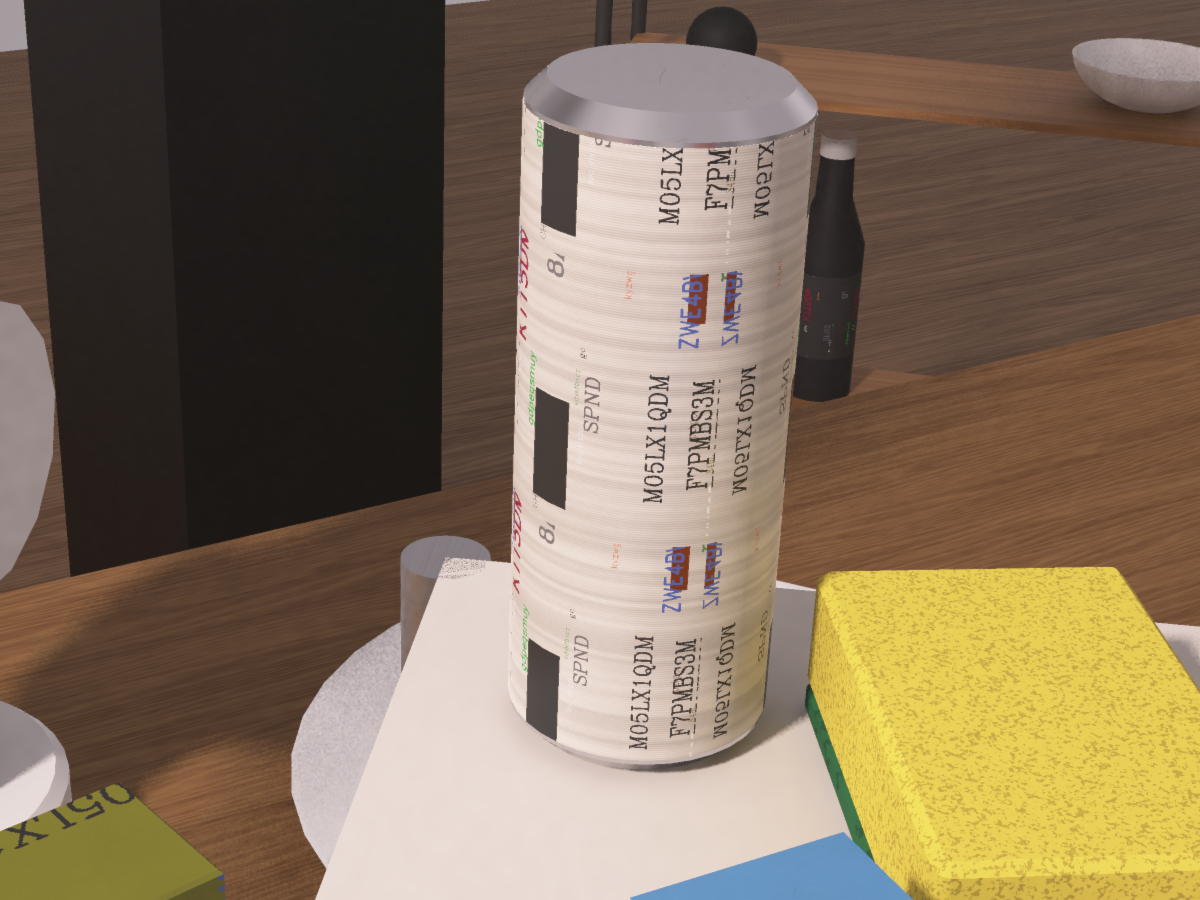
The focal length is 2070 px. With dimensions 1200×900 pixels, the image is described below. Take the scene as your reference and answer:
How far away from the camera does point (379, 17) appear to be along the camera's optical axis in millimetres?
2021

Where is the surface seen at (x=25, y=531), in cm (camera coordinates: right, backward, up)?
(-17.7, -63.8, -2.5)

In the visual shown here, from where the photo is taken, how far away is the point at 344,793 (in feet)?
2.304

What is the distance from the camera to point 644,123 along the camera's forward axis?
1.152 ft

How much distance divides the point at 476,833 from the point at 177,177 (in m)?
1.664

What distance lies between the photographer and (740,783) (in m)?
0.407

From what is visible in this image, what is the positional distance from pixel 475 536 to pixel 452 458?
2.078 meters

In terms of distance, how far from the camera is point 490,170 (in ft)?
13.621

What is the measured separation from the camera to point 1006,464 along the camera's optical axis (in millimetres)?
993

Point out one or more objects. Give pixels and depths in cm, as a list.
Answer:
- can [653, 394]: 37.0 cm

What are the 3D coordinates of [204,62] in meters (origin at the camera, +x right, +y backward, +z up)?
(-0.371, -1.943, 0.363)

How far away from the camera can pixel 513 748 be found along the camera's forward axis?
0.415 m

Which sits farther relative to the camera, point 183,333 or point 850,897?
point 183,333

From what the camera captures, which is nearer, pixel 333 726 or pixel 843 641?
pixel 843 641

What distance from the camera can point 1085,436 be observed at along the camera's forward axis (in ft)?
3.363

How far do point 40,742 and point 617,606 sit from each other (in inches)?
14.28

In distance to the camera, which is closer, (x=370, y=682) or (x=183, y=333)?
(x=370, y=682)

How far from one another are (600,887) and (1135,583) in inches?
22.27
